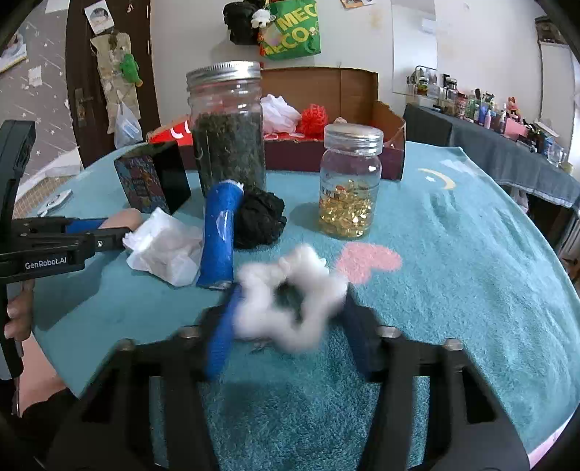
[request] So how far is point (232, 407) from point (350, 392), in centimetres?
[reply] 5.3 centimetres
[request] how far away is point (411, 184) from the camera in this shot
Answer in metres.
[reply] 0.236 metres
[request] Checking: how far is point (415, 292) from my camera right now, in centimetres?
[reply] 12.1 centimetres
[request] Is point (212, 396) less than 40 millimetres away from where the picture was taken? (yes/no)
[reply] no
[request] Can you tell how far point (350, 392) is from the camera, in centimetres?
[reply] 8.1 centimetres
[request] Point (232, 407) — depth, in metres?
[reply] 0.076 metres
